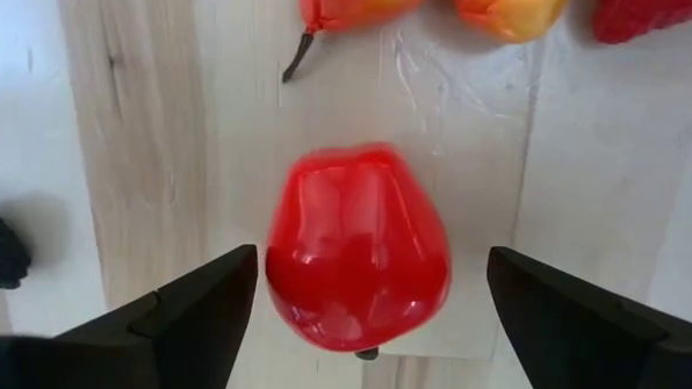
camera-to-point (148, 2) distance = 10 cm
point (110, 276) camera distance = 13 cm
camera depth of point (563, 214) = 11 cm
